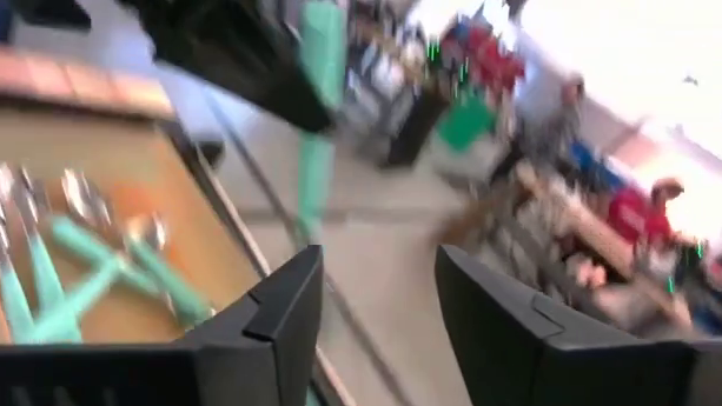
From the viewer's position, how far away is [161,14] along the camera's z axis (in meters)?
0.14

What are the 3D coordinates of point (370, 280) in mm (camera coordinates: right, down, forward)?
(51, 427, 2122)

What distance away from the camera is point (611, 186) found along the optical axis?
2.71 meters

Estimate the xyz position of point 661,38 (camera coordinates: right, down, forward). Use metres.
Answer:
(2.517, -1.381, 3.241)

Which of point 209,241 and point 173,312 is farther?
point 209,241

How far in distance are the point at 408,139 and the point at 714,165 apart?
2355 mm

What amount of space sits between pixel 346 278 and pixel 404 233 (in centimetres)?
89.4

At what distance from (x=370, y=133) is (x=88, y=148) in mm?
3002

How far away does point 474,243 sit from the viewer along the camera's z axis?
10.100 ft

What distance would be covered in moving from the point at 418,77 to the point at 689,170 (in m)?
2.26

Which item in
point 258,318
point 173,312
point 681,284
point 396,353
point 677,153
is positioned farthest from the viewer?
point 677,153

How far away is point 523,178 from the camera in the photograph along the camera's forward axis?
101.11 inches

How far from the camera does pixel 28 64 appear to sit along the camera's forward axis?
493 millimetres

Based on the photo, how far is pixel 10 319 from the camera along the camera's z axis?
26.8cm

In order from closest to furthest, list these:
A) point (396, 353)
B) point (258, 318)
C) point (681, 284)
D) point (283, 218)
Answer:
point (258, 318), point (396, 353), point (283, 218), point (681, 284)

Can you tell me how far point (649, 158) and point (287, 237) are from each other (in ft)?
10.18

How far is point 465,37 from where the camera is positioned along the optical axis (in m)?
3.88

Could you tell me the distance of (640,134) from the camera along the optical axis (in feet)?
10.65

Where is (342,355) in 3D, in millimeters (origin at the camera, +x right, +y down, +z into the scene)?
(-79, 638, 1601)

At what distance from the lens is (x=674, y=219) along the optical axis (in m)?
2.80

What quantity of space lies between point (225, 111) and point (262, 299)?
2.80m

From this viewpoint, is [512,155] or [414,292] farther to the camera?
[512,155]

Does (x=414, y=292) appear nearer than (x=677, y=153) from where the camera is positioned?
Yes
